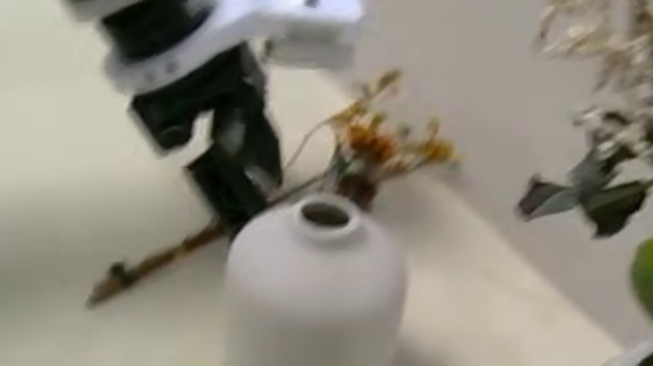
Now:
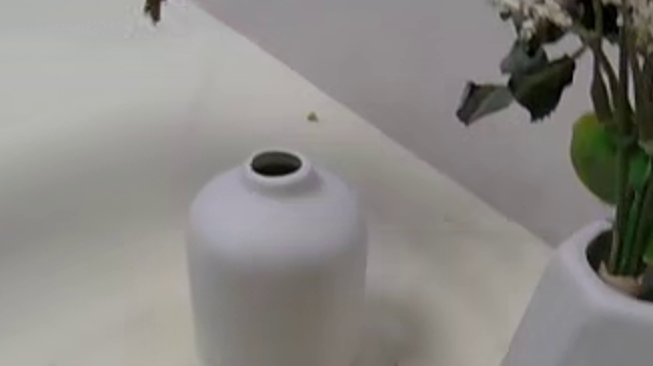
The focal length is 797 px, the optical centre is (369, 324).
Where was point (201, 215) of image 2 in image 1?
[243, 256]
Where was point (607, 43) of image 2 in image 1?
out of view
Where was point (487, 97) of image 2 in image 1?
[551, 196]
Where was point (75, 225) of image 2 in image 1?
[112, 233]
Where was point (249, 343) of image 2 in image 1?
out of view
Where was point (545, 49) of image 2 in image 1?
[620, 168]
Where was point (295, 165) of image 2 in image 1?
[344, 218]
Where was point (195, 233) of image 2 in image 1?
[235, 270]
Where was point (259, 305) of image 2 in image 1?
[290, 353]
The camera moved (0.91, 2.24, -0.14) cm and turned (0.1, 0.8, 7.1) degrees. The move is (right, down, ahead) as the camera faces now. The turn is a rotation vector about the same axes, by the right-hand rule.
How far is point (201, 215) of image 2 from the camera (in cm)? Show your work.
Match in image 1: (243, 256)
Lens distortion: small
Corrected for the turn = (243, 256) rotated by (-0.1, -0.8, -7.1) degrees = (224, 274)
Shift in y = 274 - 215 = 59 px
Pixels from centre = 274 - 324 = -50 px
Depth = (focal length * move down - pixels from centre * move ahead) / shift = (797 * 2.24 - (-50) * (-0.14)) / 59 = (1785.28 - 7) / 59 = 1778.28 / 59 = 30.1 cm
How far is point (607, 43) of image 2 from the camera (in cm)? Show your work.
Match in image 1: out of view, so can't triangulate
Estimated depth: about 17.3 cm
